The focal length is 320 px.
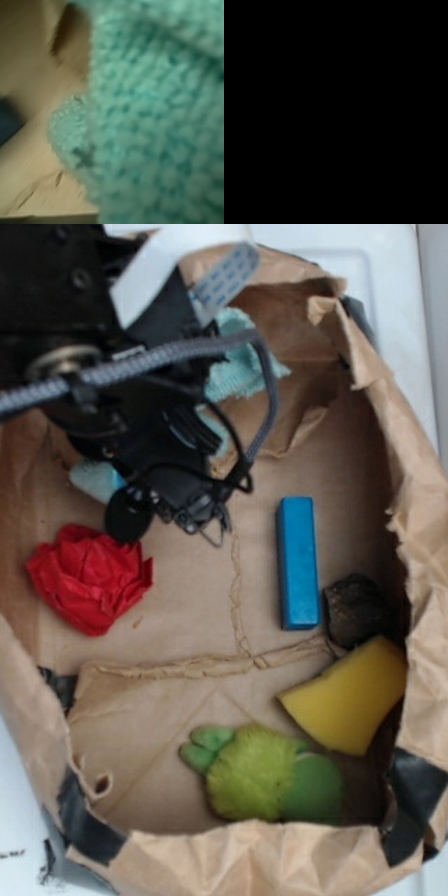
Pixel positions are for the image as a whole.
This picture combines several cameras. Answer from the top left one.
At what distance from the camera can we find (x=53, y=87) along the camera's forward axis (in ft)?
0.420

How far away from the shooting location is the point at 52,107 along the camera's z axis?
0.416 feet

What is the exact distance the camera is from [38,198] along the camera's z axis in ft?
0.398

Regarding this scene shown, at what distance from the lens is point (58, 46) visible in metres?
0.110

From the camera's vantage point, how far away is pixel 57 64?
0.129 meters

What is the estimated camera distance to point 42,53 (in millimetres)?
131

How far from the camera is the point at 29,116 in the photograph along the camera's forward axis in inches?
5.04

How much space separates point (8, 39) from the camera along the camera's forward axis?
0.134m
